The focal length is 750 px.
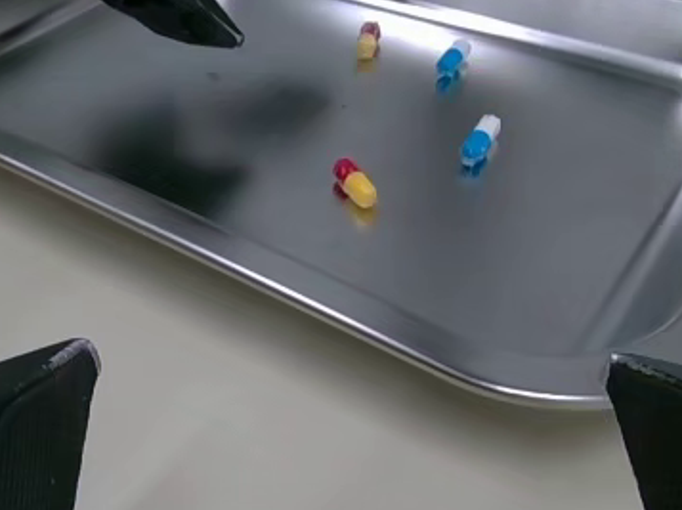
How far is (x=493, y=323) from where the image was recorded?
19.3cm

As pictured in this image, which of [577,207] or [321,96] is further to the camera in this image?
[321,96]

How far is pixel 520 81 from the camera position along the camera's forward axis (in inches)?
11.48

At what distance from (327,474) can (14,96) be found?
208mm

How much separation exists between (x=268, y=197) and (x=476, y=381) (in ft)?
0.350

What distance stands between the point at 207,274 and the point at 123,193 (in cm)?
3.1

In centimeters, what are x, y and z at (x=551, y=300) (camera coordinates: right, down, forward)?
(5.5, 1.3, 20.0)

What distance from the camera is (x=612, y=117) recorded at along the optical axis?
0.890 feet

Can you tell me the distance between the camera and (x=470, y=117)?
0.890 ft

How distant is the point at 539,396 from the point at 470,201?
0.096 meters

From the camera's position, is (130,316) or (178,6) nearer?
(130,316)

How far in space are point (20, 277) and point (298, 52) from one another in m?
0.155

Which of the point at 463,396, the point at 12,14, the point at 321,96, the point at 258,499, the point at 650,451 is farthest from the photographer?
the point at 12,14

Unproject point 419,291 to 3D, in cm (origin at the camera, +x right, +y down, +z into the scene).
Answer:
(2.1, 1.0, 20.2)

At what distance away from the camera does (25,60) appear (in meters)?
0.308

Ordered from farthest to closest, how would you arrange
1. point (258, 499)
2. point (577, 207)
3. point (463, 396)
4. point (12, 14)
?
point (12, 14) > point (577, 207) > point (463, 396) > point (258, 499)

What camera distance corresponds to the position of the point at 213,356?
0.183 meters

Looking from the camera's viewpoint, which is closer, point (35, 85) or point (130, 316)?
point (130, 316)

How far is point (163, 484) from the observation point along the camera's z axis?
0.155 meters

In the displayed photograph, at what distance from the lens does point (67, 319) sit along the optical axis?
193mm

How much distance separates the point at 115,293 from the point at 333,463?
8.1 cm

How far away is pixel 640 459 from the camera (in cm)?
9.5

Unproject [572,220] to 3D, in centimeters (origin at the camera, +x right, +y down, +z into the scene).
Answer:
(6.8, -1.0, 22.7)
